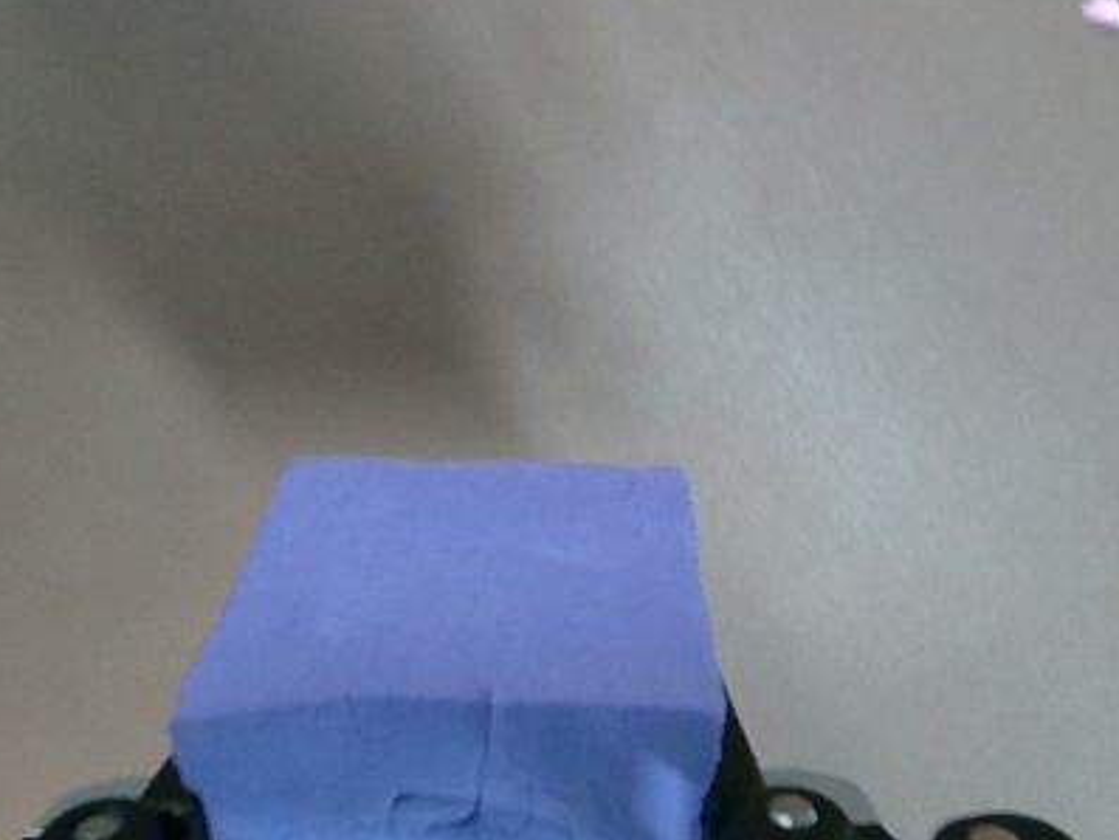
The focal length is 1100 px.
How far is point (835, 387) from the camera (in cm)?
28.5
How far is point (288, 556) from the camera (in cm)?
14.5
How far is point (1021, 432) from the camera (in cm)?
28.7
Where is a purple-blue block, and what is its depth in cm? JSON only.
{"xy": [449, 717], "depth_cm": 11.7}
